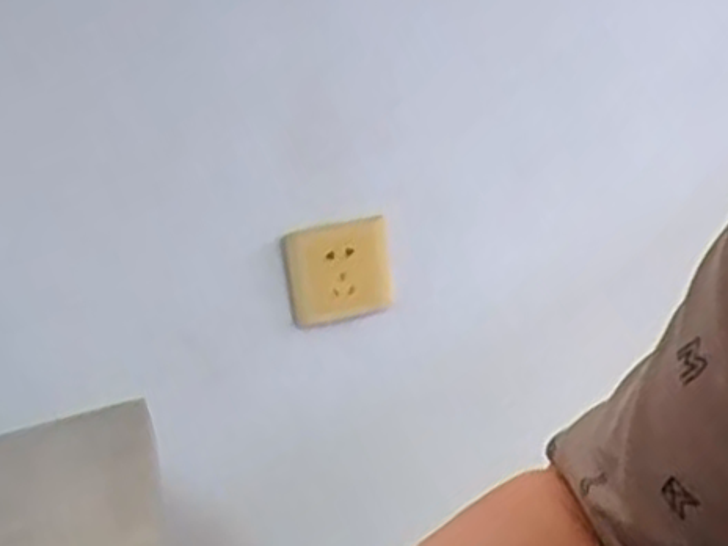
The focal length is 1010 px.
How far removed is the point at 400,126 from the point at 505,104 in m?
0.092

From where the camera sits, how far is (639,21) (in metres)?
0.885

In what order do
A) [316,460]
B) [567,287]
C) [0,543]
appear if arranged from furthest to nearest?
1. [567,287]
2. [316,460]
3. [0,543]

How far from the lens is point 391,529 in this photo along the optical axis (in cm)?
82.8

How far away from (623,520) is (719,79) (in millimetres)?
666

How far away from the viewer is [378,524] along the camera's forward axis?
0.824 meters

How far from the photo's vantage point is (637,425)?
0.331 metres

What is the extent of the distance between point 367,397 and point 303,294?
0.100 metres

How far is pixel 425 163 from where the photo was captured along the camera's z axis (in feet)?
2.763

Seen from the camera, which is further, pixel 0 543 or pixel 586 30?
pixel 586 30

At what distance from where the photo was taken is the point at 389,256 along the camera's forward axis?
0.830 metres

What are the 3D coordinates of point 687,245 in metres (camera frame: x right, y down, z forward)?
(0.295, -0.025, 0.926)

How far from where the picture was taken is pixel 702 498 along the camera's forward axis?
0.307 m

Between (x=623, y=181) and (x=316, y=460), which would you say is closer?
(x=316, y=460)

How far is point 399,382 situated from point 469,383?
0.204 ft

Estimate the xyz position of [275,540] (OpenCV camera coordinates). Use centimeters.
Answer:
(-6.8, 20.5, 77.2)

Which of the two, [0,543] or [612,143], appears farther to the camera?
[612,143]

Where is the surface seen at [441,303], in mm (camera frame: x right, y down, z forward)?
(65, 26, 851)

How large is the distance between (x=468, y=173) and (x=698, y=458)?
22.04 inches

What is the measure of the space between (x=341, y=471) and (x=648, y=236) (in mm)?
348

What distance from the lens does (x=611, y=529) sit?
33.7cm

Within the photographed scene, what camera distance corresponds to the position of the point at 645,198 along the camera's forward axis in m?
0.899

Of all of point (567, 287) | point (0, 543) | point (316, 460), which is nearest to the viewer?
point (0, 543)
